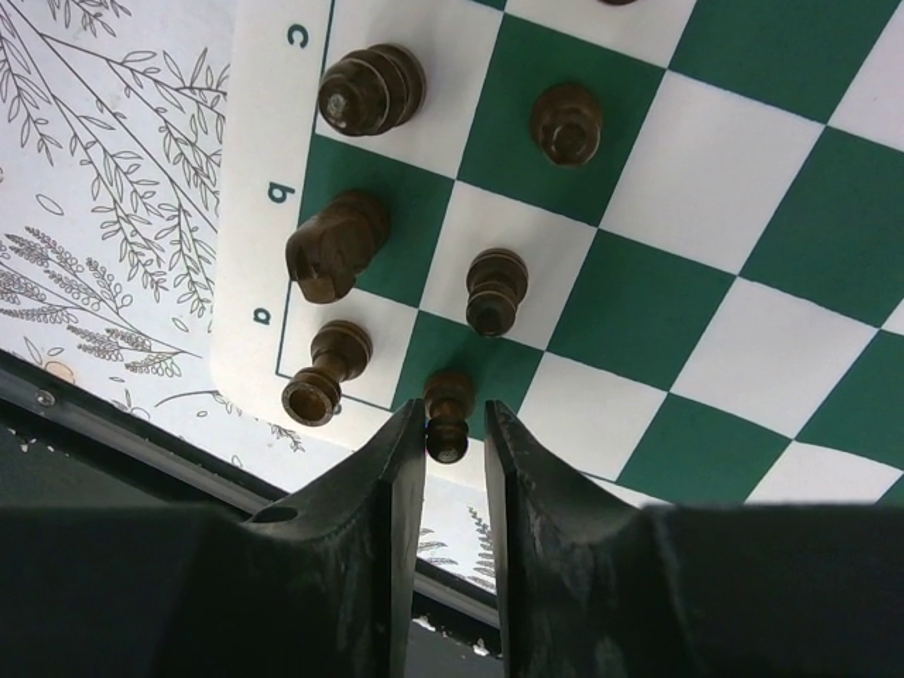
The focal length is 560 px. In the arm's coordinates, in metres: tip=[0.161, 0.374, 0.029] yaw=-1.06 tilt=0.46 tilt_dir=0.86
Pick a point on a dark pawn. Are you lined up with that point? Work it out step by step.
Dark pawn: at (449, 389)
Where the gripper would land: (451, 416)
Gap right in the picture ≈ -0.003 m
Gap up in the picture ≈ 0.004 m
Picture right, in the arm's axes = (cos(yaw), sin(yaw)) = (cos(-1.06), sin(-1.06)) = (0.489, -0.872)
Picture up, in the arm's axes = (-sin(yaw), cos(yaw)) = (0.872, 0.489)
Move = gap right × picture right + gap up × picture up = -0.003 × (0.489, -0.872) + 0.004 × (0.872, 0.489) = (0.002, 0.005) m
New position = tip + move = (0.161, 0.374) + (0.002, 0.005) = (0.163, 0.379) m
Length of the move = √(0.002² + 0.005²) = 0.005 m
Lined up (within 0.02 m)? 0.005 < 0.02, so yes
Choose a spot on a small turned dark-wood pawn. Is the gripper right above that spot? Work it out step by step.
Small turned dark-wood pawn: at (341, 346)
Where the gripper would land: (451, 416)
Gap right in the picture ≈ -0.032 m
Gap up in the picture ≈ 0.017 m
Picture right, in the arm's axes = (cos(yaw), sin(yaw)) = (cos(-1.06), sin(-1.06)) = (0.489, -0.872)
Picture up, in the arm's axes = (-sin(yaw), cos(yaw)) = (0.872, 0.489)
Move = gap right × picture right + gap up × picture up = -0.032 × (0.489, -0.872) + 0.017 × (0.872, 0.489) = (-0.001, 0.036) m
New position = tip + move = (0.161, 0.374) + (-0.001, 0.036) = (0.160, 0.410) m
Length of the move = √((-0.001)² + 0.036²) = 0.036 m
Lined up (within 0.02 m)? 0.036 ≥ 0.02, so no
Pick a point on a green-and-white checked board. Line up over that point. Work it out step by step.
Green-and-white checked board: at (704, 346)
Where the gripper would land: (451, 416)
Gap right in the picture ≈ 0.066 m
Gap up in the picture ≈ 0.017 m
Picture right, in the arm's axes = (cos(yaw), sin(yaw)) = (cos(-1.06), sin(-1.06)) = (0.489, -0.872)
Picture up, in the arm's axes = (-sin(yaw), cos(yaw)) = (0.872, 0.489)
Move = gap right × picture right + gap up × picture up = 0.066 × (0.489, -0.872) + 0.017 × (0.872, 0.489) = (0.047, -0.049) m
New position = tip + move = (0.161, 0.374) + (0.047, -0.049) = (0.208, 0.325) m
Length of the move = √(0.047² + (-0.049)²) = 0.068 m
Lined up before the move (within 0.02 m)? 0.068 ≥ 0.02, so no
